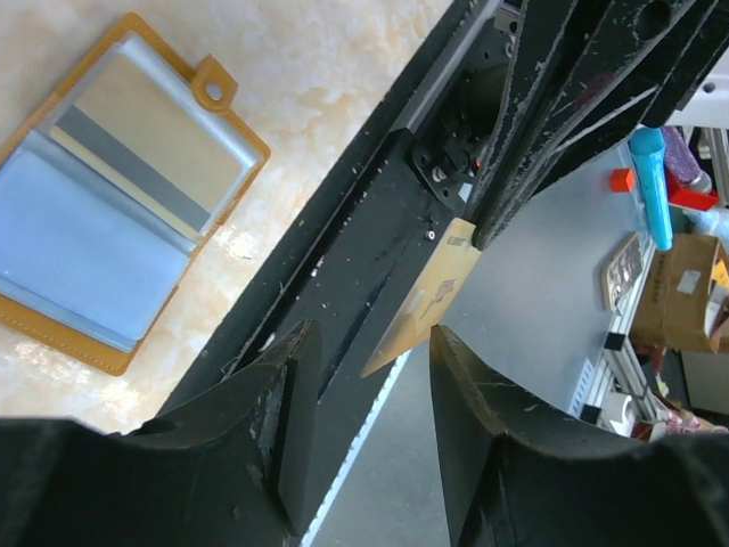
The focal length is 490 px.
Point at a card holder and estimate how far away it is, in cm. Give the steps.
Position in the image: (59, 247)
Endpoints: (6, 324), (183, 61)
Apparent size = √((183 − 6)² + (324 − 61)²) = 317 px
Actual size ≈ 15.9 cm
Depth = focal length × actual size ÷ apparent size = 490 × 15.9 ÷ 317 = 24.6 cm
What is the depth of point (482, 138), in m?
0.453
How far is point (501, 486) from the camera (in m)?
0.061
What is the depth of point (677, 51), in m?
0.151
